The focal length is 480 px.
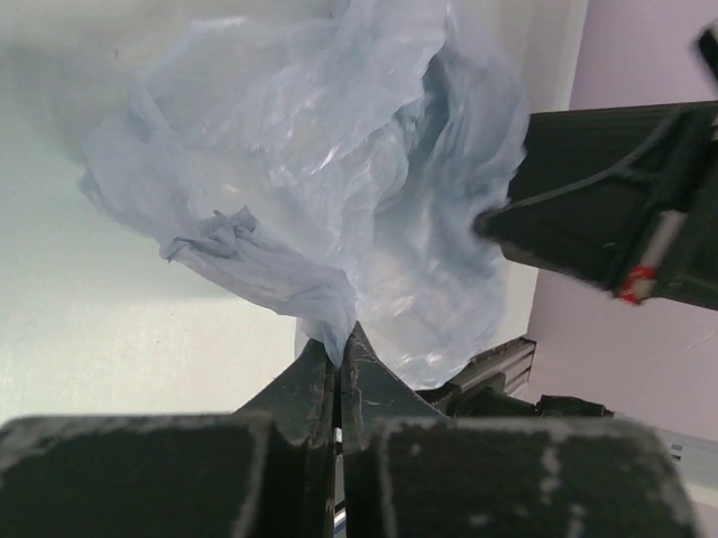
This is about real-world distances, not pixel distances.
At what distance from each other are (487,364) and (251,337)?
0.470m

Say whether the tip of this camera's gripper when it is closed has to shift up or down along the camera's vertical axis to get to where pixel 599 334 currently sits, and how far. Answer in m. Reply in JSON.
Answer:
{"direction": "down", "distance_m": 0.091}

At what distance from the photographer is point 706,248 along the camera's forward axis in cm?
23.6

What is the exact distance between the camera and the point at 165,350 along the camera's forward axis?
19.8 cm

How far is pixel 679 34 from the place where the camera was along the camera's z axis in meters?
0.754

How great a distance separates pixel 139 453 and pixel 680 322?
0.886 metres

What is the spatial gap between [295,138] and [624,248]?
18.2 centimetres

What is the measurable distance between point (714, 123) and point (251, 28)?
21.9 centimetres

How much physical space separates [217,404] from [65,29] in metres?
0.165

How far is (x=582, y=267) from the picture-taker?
0.887ft

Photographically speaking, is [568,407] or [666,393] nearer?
[568,407]

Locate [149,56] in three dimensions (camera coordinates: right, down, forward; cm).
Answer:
(-7.4, -7.6, 16.8)

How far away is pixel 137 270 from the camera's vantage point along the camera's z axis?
181mm

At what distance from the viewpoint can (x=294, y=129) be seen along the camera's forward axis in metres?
0.225

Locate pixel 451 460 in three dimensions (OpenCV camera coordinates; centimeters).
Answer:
(0.6, 1.3, 3.2)

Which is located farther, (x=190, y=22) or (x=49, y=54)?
(x=190, y=22)

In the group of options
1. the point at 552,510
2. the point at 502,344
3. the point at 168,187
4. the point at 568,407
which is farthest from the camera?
the point at 502,344

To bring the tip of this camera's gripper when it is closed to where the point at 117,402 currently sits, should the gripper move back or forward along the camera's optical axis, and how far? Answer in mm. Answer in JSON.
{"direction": "forward", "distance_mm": 34}

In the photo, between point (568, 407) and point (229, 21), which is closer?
point (229, 21)

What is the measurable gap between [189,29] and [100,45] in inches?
1.45

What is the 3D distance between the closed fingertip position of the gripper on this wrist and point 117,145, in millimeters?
100

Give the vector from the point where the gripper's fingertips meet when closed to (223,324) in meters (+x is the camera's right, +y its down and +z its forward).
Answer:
(-0.057, 0.008, 0.075)

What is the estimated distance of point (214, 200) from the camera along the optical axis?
7.82 inches

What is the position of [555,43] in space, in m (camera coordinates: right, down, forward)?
(0.253, -0.290, 0.623)

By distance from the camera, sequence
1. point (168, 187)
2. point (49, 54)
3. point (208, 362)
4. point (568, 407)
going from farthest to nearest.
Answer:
1. point (568, 407)
2. point (208, 362)
3. point (168, 187)
4. point (49, 54)

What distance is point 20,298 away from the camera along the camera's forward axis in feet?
0.483

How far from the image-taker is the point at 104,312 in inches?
6.78
